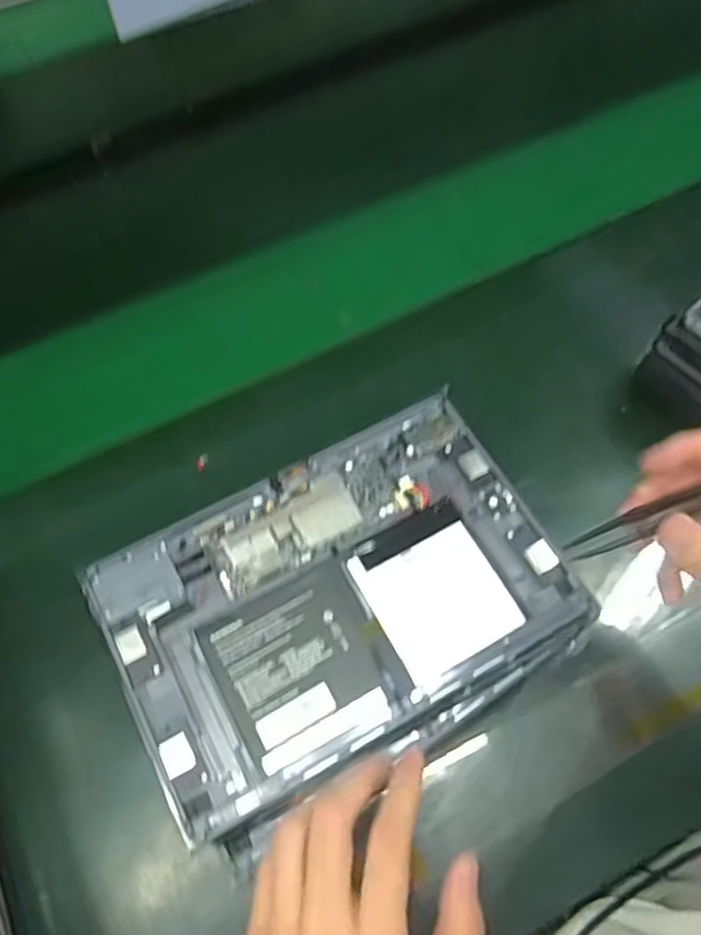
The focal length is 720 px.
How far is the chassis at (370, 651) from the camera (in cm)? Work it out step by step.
Edges: (136, 726), (540, 524)
Physical span ≈ 26.8 cm
Span in pixels = √((540 - 136)² + (726 - 524)²) = 452 px
Distance from the camera = focal length · physical span / span in pixels = 720 · 26.8 / 452 = 42.7 cm
